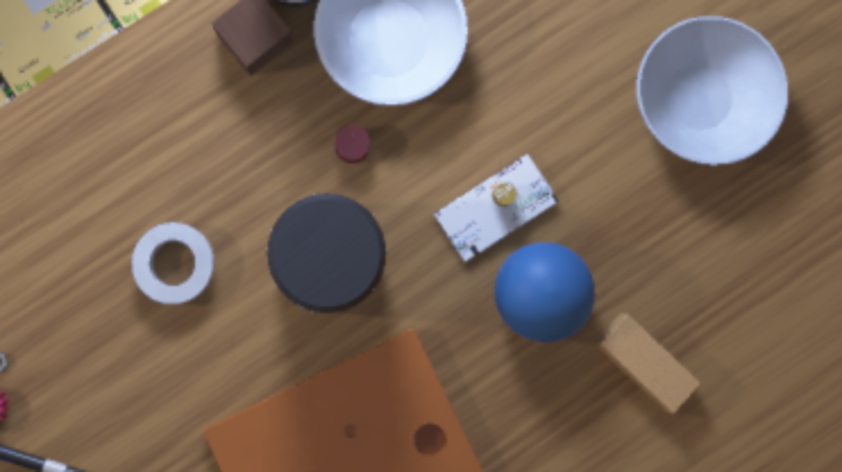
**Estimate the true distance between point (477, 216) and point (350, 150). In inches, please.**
3.9 inches

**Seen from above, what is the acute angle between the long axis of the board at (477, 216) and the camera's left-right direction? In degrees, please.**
33°

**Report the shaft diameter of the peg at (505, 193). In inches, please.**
0.6 inches

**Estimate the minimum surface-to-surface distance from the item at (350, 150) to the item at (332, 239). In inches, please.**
1.3 inches

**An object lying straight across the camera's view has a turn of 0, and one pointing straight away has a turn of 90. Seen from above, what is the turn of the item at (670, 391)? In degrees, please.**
44°

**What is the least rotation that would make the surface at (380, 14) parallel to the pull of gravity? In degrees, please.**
89°

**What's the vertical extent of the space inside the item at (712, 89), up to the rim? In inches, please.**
1.3 inches

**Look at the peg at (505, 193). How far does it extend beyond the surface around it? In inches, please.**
0.7 inches

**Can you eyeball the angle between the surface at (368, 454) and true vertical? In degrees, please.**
90°

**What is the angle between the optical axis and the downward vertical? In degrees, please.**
5°

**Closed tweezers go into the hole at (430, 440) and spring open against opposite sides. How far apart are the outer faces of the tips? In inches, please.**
0.9 inches

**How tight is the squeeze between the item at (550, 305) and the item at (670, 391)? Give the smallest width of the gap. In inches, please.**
0.8 inches

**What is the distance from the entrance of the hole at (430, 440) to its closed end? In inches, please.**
0.5 inches

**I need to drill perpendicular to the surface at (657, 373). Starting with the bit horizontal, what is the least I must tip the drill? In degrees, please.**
89°

